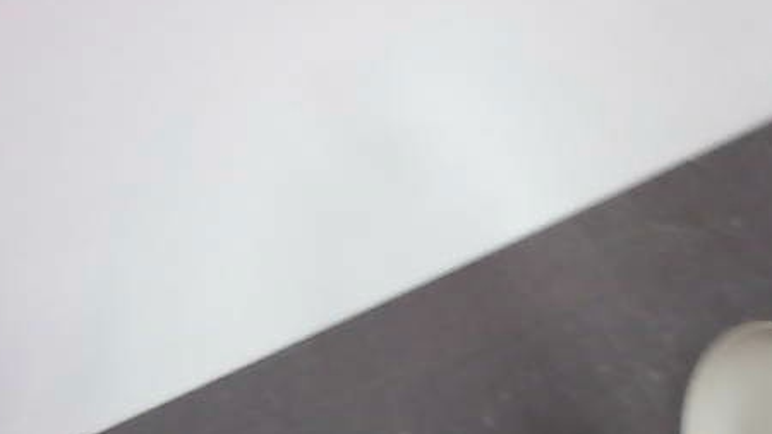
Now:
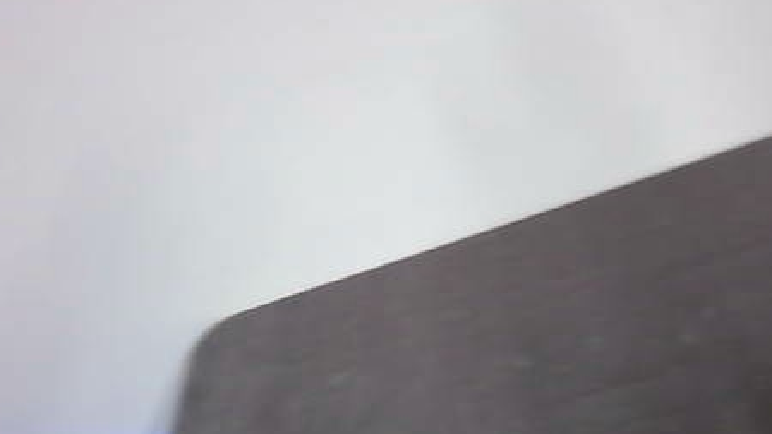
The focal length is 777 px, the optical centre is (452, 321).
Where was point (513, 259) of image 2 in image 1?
[324, 367]
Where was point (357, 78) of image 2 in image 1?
[144, 213]
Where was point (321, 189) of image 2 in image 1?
[120, 322]
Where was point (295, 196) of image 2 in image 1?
[93, 332]
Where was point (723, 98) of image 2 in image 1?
[491, 202]
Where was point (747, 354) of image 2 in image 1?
[538, 429]
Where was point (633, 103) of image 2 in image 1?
[414, 213]
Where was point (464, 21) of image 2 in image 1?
[243, 154]
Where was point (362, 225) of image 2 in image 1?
[168, 352]
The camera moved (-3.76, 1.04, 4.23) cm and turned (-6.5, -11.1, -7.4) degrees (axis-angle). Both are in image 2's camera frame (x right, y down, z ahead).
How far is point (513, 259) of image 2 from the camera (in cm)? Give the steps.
Match in image 1: (324, 367)
Lens distortion: small
Without the rotation = (324, 367) rotated by (6.5, 11.1, 7.4) degrees = (476, 272)
Shift in x = 476 - 513 = -37 px
Pixels from centre = 476 - 452 = 24 px
Depth = (focal length * move right - pixels from centre * move ahead) / shift = (777 * (-3.76) - 24 * 4.23) / (-37) = (-2921.52 - 101.52) / (-37) = -3023.04 / (-37) = 81.7 cm
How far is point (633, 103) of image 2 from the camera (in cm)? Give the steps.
Match in image 1: (414, 213)
Lens distortion: small
Without the rotation = (414, 213) rotated by (6.5, 11.1, 7.4) degrees = (587, 125)
Shift in x = 587 - 633 = -46 px
Pixels from centre = 587 - 452 = 135 px
Depth = (focal length * move right - pixels from centre * move ahead) / shift = (777 * (-3.76) - 135 * 4.23) / (-46) = (-2921.52 - 571.05) / (-46) = -3492.57 / (-46) = 75.9 cm
